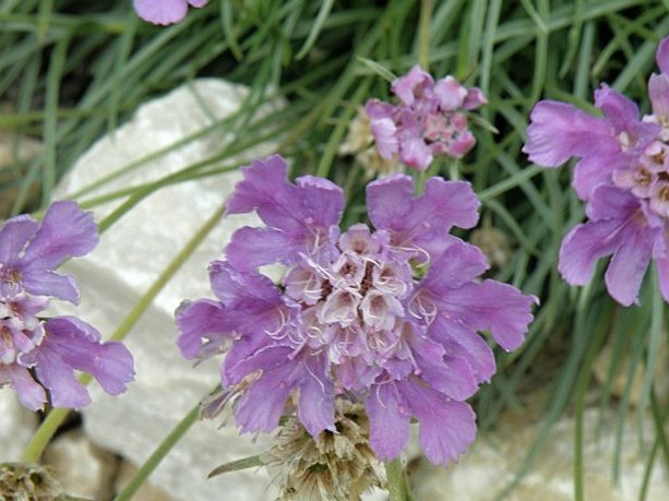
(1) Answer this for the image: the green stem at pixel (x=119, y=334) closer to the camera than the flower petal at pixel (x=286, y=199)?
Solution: No.
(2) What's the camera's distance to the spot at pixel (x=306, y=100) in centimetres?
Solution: 30.0 cm.
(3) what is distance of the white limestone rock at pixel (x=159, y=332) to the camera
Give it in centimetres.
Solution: 28.5 cm.
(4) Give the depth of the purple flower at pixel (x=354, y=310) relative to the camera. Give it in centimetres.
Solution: 19.9 cm.
